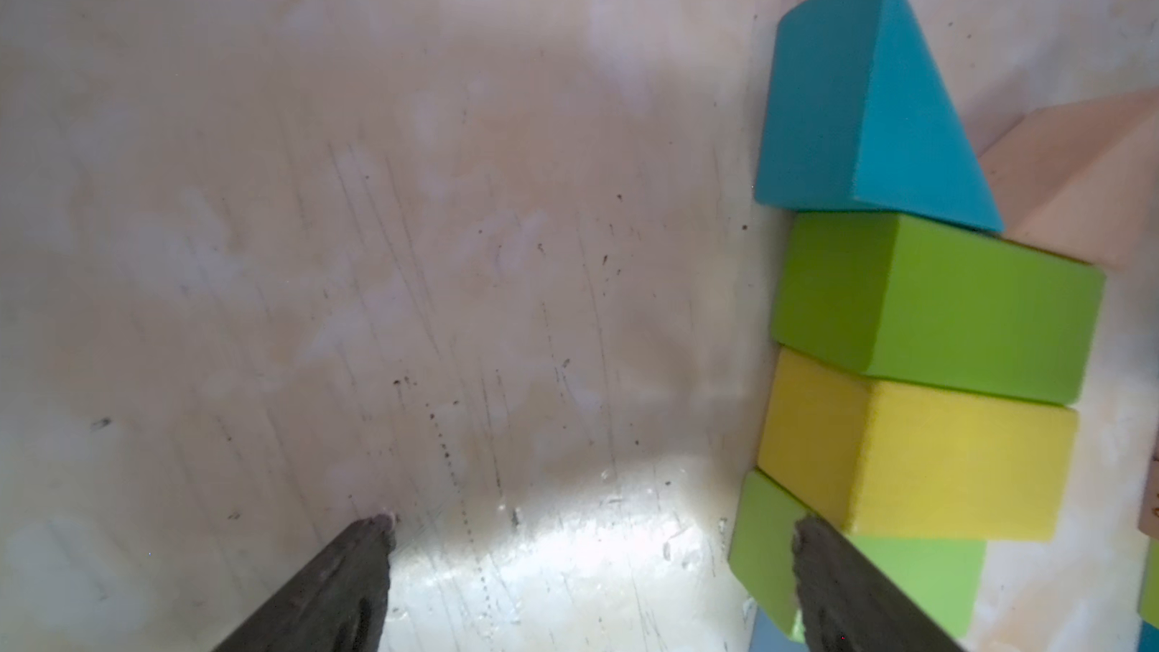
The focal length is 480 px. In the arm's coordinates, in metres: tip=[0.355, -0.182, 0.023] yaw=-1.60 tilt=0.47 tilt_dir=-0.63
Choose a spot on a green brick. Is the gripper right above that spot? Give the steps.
Green brick: at (933, 572)
Going straight down, the gripper lands at: (565, 515)
Offset right in the picture ≈ 0.076 m
Offset up in the picture ≈ -0.011 m
Picture right, in the arm's axes = (cos(yaw), sin(yaw)) = (cos(-1.60), sin(-1.60)) = (-0.029, -1.000)
Picture up, in the arm's axes = (-sin(yaw), cos(yaw)) = (1.000, -0.029)
Move = offset right × picture right + offset up × picture up = 0.076 × (-0.029, -1.000) + (-0.011) × (1.000, -0.029) = (-0.013, -0.076) m
Target = tip + move = (0.355, -0.182) + (-0.013, -0.076) = (0.342, -0.258) m
Distance to move = √((-0.013)² + (-0.076)²) = 0.077 m
Lined up (within 0.02 m)? 0.077 ≥ 0.02, so no
